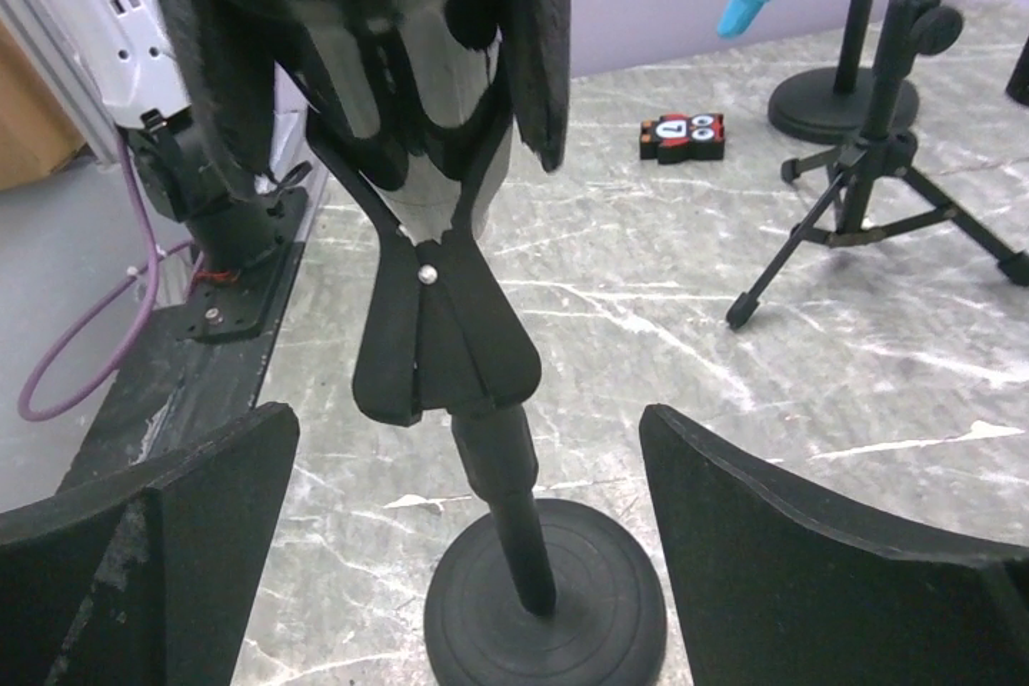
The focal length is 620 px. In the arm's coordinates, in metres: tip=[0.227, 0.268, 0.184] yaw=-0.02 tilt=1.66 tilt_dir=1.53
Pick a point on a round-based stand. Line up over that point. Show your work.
Round-based stand: pixel (543, 600)
Spot straight below the gripper: (464, 418)
Gap right in the image ≈ 0.003 m
Gap up in the image ≈ 0.018 m (measured parallel to the ground, though from here the point appears below the landing spot)
Image right, in the arm's axes = (cos(yaw), sin(yaw)) = (cos(-0.02), sin(-0.02)) = (1.000, -0.020)
Image up, in the arm's axes = (-sin(yaw), cos(yaw)) = (0.020, 1.000)
Move = gap right × image right + gap up × image up = 0.003 × (1.000, -0.020) + 0.018 × (0.020, 1.000) = (0.003, 0.018) m
New position = tip + move = (0.227, 0.268) + (0.003, 0.018) = (0.230, 0.286) m
Length of the move = √(0.003² + 0.018²) = 0.018 m
Lined up before the move (within 0.02 m)? 0.018 < 0.02, so yes
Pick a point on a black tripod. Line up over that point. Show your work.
Black tripod: pixel (852, 203)
Spot straight below the gripper: (464, 418)
Gap right in the image ≈ 0.210 m
Gap up in the image ≈ 0.237 m
Image right, in the arm's axes = (cos(yaw), sin(yaw)) = (cos(-0.02), sin(-0.02)) = (1.000, -0.020)
Image up, in the arm's axes = (-sin(yaw), cos(yaw)) = (0.020, 1.000)
Move = gap right × image right + gap up × image up = 0.210 × (1.000, -0.020) + 0.237 × (0.020, 1.000) = (0.215, 0.233) m
New position = tip + move = (0.227, 0.268) + (0.215, 0.233) = (0.442, 0.501) m
Length of the move = √(0.215² + 0.233²) = 0.317 m
Lined up before the move (within 0.02 m)? 0.317 ≥ 0.02, so no
